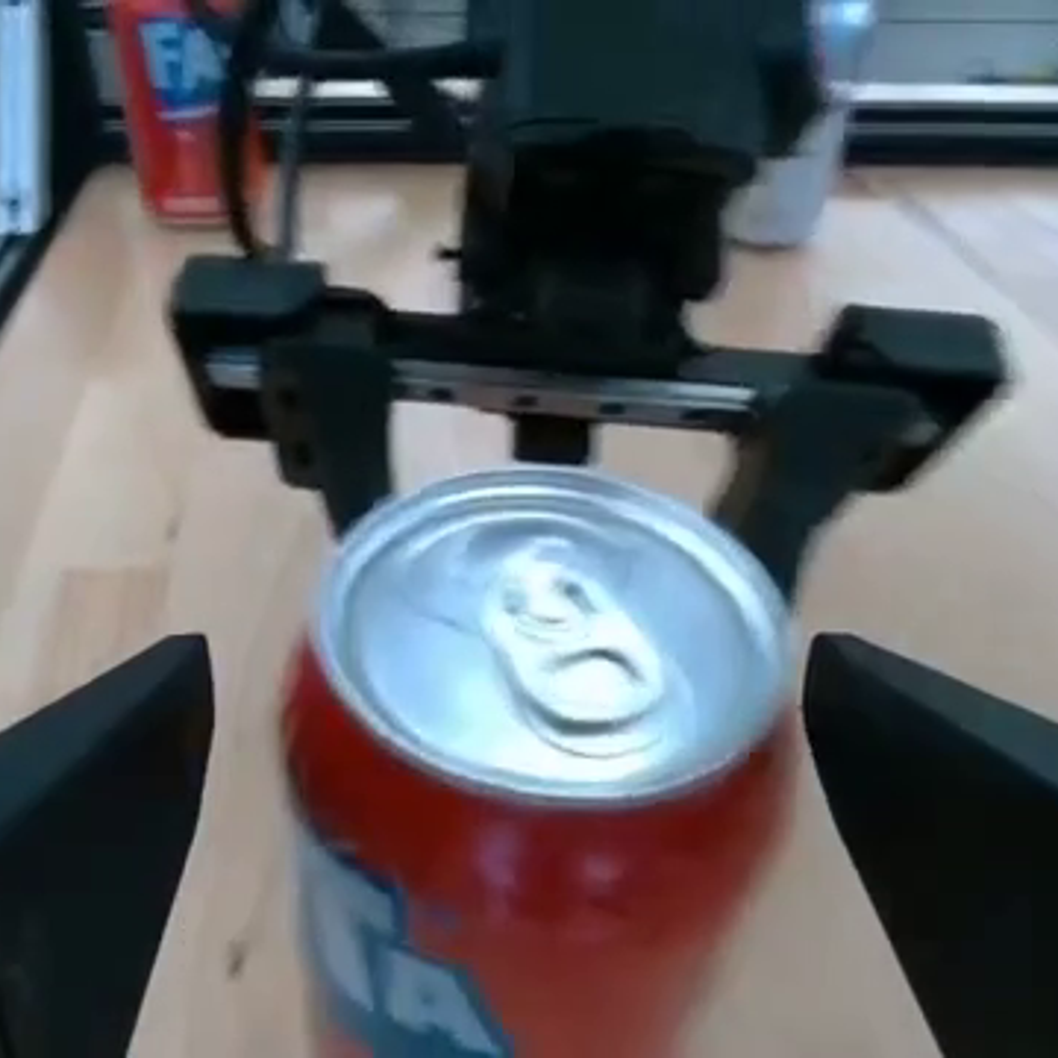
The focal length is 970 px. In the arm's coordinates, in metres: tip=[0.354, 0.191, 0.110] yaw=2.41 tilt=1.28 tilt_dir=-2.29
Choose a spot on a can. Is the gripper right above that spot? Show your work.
Can: at (553, 739)
Spot straight below the gripper: (512, 700)
Error right in the picture ≈ 0.003 m
Error up in the picture ≈ -0.012 m
Picture right, in the arm's axes = (cos(yaw), sin(yaw)) = (cos(2.41), sin(2.41)) = (-0.744, 0.668)
Picture up, in the arm's axes = (-sin(yaw), cos(yaw)) = (-0.668, -0.744)
Move = error right × picture right + error up × picture up = 0.003 × (-0.744, 0.668) + (-0.012) × (-0.668, -0.744) = (0.006, 0.011) m
Target = tip + move = (0.354, 0.191) + (0.006, 0.011) = (0.360, 0.202) m
Distance to move = √(0.006² + 0.011²) = 0.013 m
Lined up (within 0.02 m)? 0.013 < 0.02, so yes
